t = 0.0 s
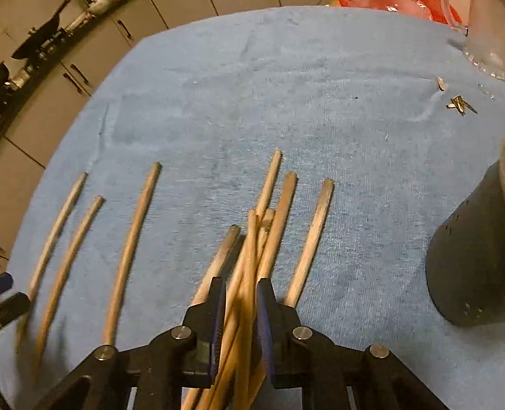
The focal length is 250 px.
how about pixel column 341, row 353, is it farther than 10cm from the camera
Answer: no
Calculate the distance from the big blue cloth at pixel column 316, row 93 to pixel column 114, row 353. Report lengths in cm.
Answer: 23.2cm
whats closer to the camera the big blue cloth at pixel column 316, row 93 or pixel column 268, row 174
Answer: pixel column 268, row 174
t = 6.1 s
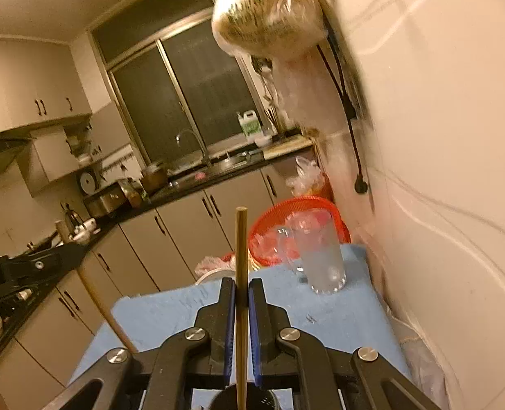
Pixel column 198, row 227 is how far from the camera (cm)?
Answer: 161.4cm
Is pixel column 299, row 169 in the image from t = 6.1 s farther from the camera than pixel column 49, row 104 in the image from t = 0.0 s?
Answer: yes
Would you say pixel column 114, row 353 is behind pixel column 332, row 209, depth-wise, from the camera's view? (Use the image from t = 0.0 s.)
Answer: no
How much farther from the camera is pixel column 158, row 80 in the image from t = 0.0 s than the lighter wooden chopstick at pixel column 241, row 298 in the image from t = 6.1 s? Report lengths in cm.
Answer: 17.7cm
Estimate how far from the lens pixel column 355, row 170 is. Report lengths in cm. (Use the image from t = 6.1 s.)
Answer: 70.5cm
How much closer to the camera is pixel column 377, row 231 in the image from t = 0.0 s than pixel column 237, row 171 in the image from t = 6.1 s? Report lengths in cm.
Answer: 132.5cm
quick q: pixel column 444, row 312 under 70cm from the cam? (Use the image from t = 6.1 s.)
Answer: yes
